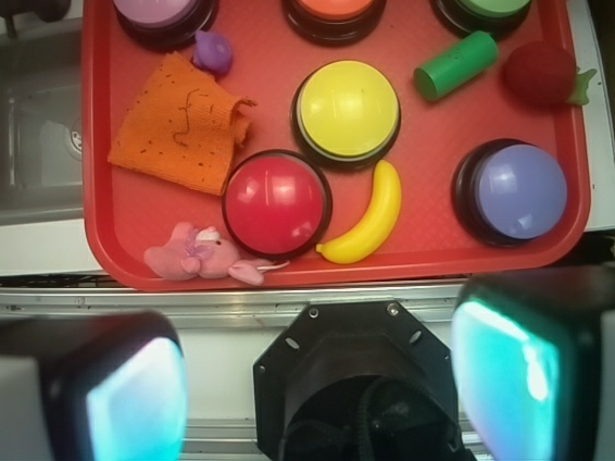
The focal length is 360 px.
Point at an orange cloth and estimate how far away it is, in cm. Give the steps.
Location: (179, 127)
Opposite edges: (162, 179), (207, 74)
Size in pixels = sqrt((207 - 162)^2 + (179 - 74)^2) = 114 px
Physical size ≈ 8.9 cm
Depth = focal length * physical size / size in pixels = 360 * 8.9 / 114 = 28.1 cm
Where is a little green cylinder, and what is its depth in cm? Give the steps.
Location: (456, 66)
Opposite edges: (418, 90), (495, 42)
Size in pixels = sqrt((495 - 418)^2 + (90 - 42)^2) = 91 px
Physical size ≈ 7.0 cm
Depth = focal length * physical size / size in pixels = 360 * 7.0 / 91 = 27.7 cm
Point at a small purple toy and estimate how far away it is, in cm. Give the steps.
Location: (212, 51)
Opposite edges: (194, 51), (233, 56)
Size in pixels = sqrt((233 - 194)^2 + (56 - 51)^2) = 39 px
Physical size ≈ 3.1 cm
Depth = focal length * physical size / size in pixels = 360 * 3.1 / 39 = 28.6 cm
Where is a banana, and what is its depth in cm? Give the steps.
Location: (364, 220)
Opposite edges: (336, 263), (399, 178)
Size in pixels = sqrt((399 - 336)^2 + (263 - 178)^2) = 106 px
Physical size ≈ 8.4 cm
Depth = focal length * physical size / size in pixels = 360 * 8.4 / 106 = 28.5 cm
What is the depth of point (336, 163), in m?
0.286
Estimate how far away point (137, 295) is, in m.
0.288
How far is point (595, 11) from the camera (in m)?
0.315
